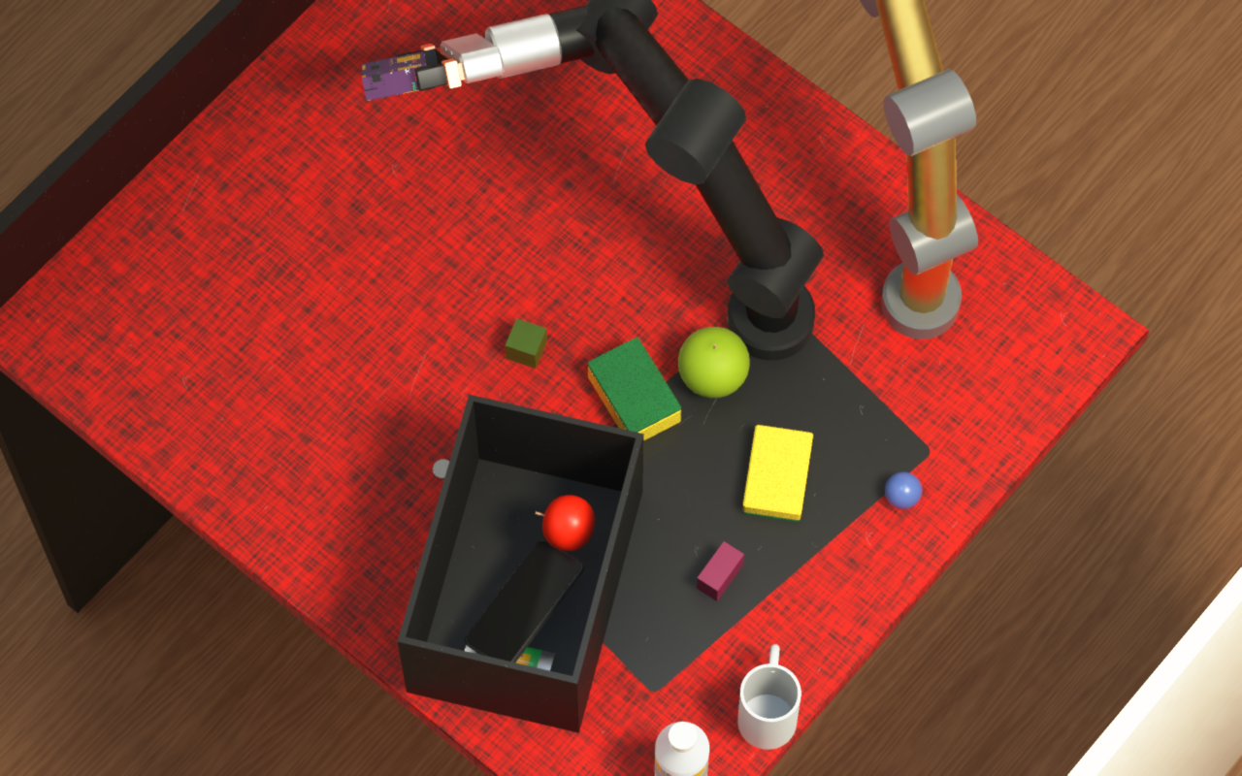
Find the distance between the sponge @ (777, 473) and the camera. 3.92 m
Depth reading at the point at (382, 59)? 4.17 m
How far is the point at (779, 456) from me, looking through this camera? 3.93 m
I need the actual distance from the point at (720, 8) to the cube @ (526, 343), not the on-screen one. 1.41 m
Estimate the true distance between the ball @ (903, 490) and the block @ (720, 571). 0.23 m
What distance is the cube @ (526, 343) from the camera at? 3.97 m
